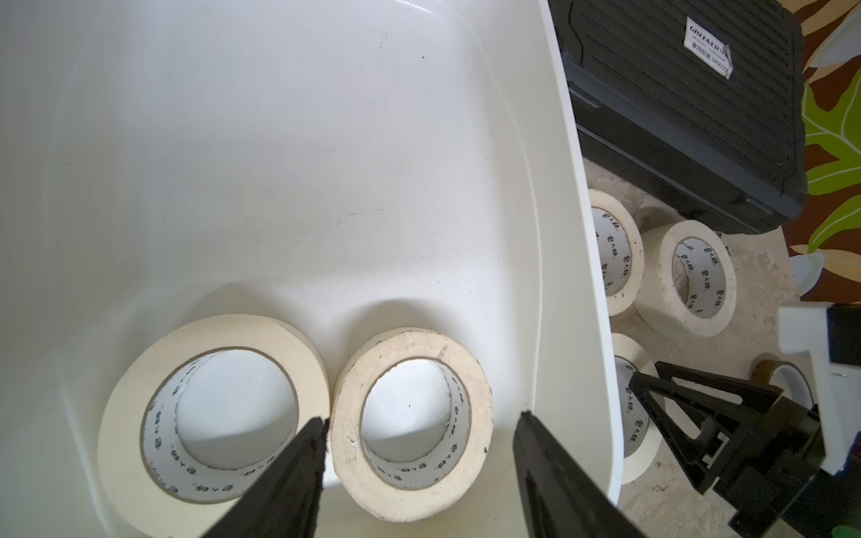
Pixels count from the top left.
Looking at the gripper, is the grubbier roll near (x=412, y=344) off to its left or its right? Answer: Left.
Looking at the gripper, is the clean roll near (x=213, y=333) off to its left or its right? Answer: Left.
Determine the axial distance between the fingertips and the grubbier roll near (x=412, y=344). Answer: 0.106 meters.
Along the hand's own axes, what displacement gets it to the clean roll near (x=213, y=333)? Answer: Left by 0.128 meters / down by 0.028 meters / forward by 0.082 meters.
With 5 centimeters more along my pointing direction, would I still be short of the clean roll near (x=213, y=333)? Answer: Yes.
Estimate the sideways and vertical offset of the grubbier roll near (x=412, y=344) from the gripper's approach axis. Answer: Left by 0.010 meters / down by 0.057 meters.
